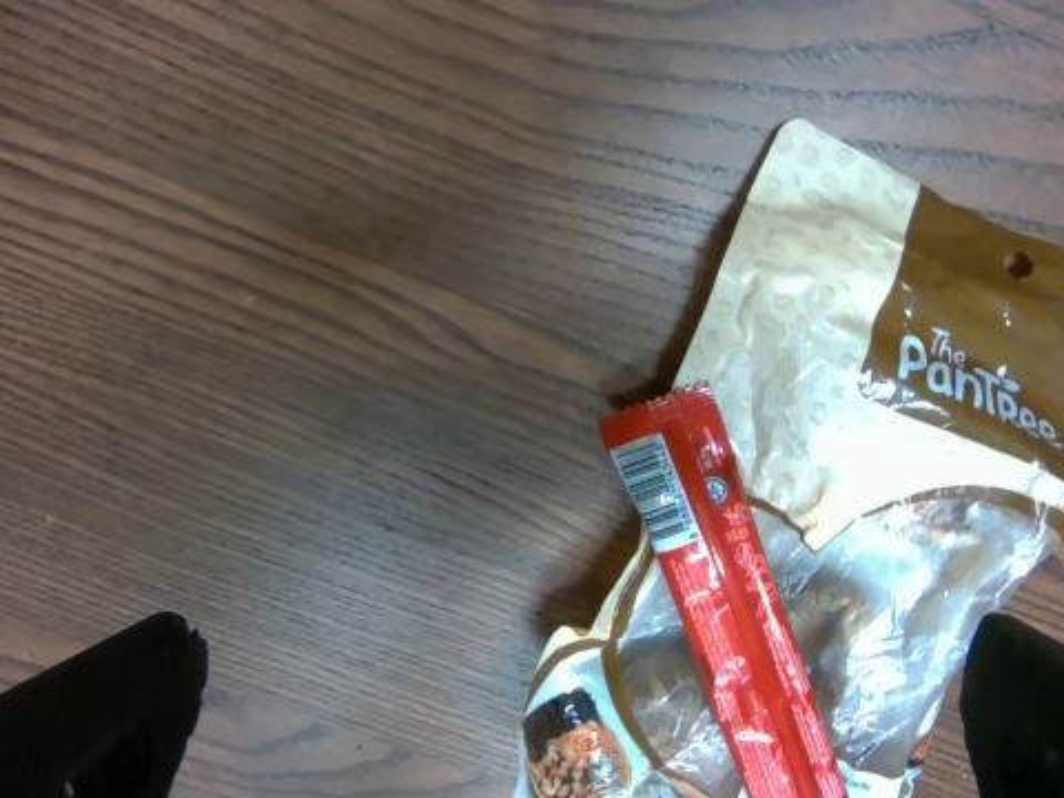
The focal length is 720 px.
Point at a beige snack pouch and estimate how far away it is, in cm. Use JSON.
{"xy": [967, 380], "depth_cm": 19.2}
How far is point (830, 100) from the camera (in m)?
0.193
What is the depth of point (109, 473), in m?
0.225
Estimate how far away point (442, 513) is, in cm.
22.9
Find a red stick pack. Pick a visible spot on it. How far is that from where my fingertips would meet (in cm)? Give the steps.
Where the fingertips would meet: at (563, 655), depth ≈ 9.5 cm
Red stick pack: at (732, 599), depth ≈ 20.2 cm
Ahead = object depth - fingertip depth = 20.2 - 9.5 = 10.7 cm
Right of the fingertips ≈ 4.6 cm
Down from the fingertips ≈ 2.2 cm
Total distance = √(ahead² + right² + down²) = √(10.7² + 4.6² + 2.2²) = 11.9 cm
